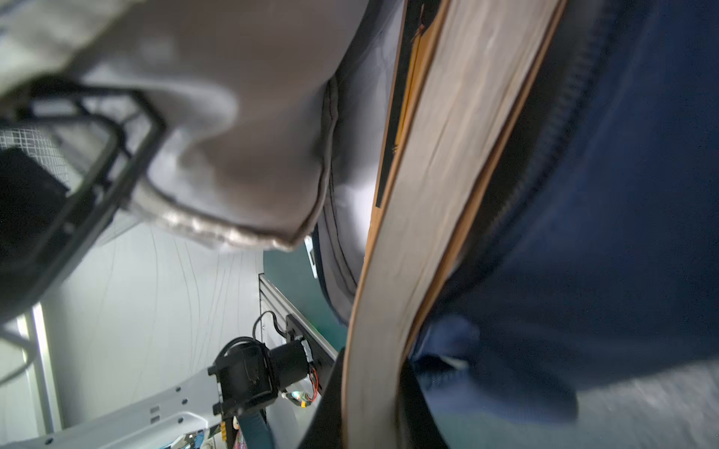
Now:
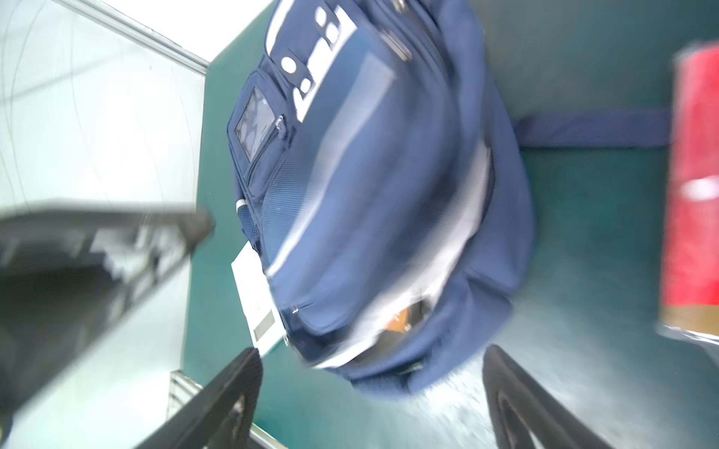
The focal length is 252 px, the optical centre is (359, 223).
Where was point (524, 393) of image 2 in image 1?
on the gripper
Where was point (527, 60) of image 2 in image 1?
out of view
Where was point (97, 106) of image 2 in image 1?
hidden
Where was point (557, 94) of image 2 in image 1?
out of view
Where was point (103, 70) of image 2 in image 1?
out of view
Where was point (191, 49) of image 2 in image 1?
out of view
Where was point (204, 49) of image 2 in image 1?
out of view
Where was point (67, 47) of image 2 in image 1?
out of view
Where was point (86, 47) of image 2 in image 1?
out of view
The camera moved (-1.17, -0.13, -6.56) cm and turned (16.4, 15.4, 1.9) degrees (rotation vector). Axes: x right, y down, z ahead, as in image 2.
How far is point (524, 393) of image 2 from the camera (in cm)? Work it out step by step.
Match in image 1: it moves with the camera, so can't triangulate
Depth by eye ≈ 7.1 cm
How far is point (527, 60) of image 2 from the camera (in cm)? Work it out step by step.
Match in image 1: out of view, so can't triangulate
Depth by eye ≈ 21.9 cm
